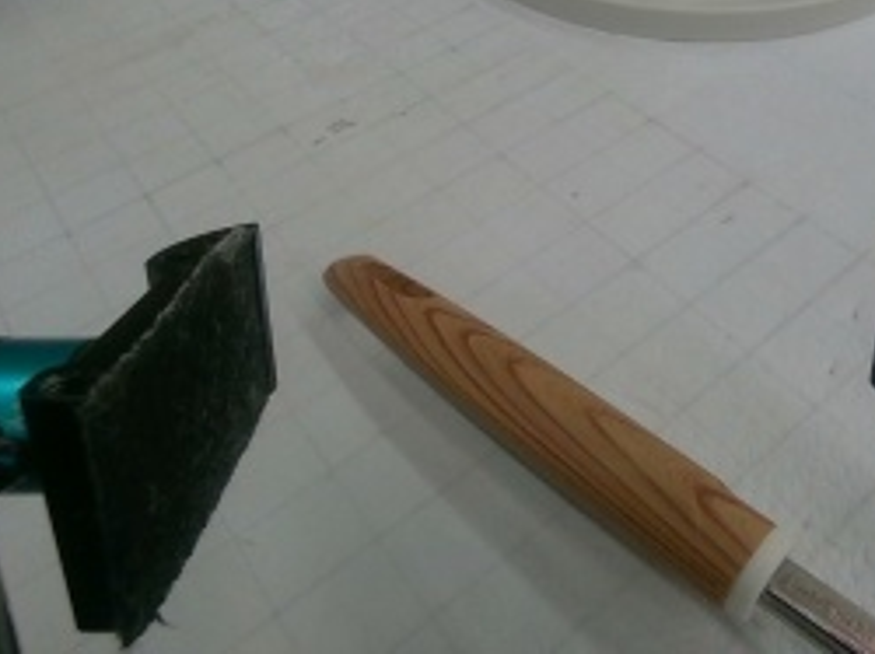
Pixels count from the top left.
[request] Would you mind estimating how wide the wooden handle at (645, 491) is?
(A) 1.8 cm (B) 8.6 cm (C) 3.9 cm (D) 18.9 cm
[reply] (A) 1.8 cm
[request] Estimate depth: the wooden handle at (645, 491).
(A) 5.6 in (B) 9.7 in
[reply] (A) 5.6 in
